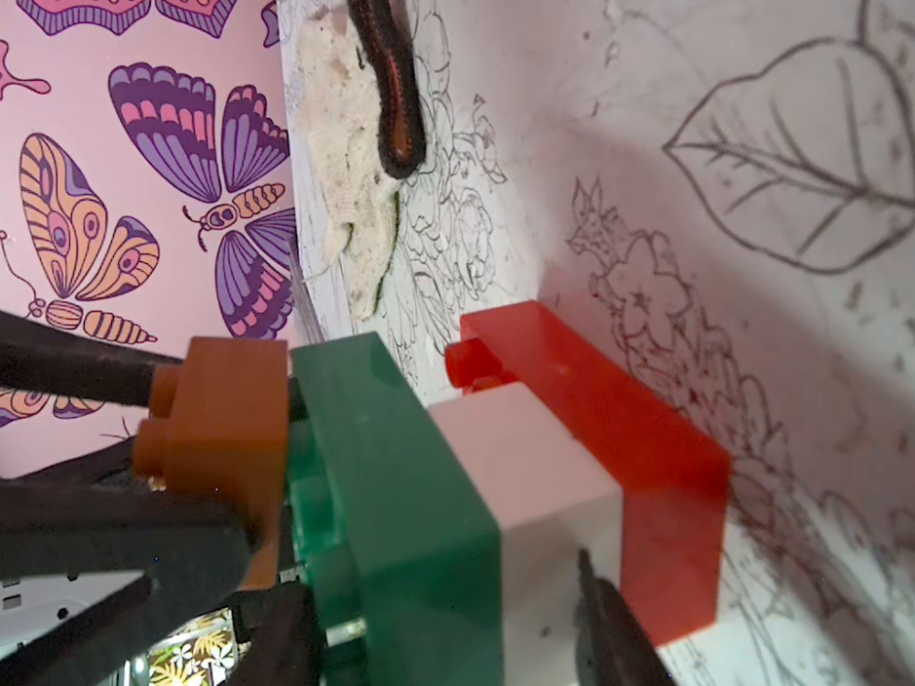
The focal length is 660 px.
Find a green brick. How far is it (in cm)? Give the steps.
Position in the image: (396, 525)
Endpoints: (304, 560), (495, 522)
Size in pixels = sqrt((495 - 304)^2 + (560 - 522)^2) = 195 px
Actual size ≈ 2.6 cm
Distance from the camera = focal length * actual size / size in pixels = 660 * 2.6 / 195 = 8.8 cm
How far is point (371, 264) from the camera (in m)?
0.30
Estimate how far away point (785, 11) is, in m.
0.08
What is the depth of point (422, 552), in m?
0.09
